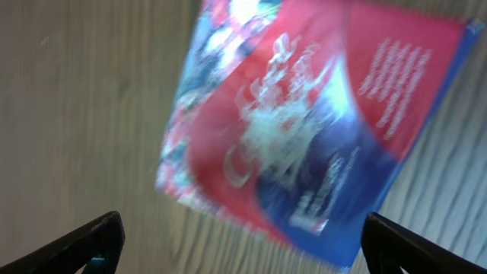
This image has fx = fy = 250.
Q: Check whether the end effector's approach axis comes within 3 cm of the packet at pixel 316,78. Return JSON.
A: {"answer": false}
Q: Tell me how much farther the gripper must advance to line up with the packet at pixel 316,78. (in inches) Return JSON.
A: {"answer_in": 1.9}
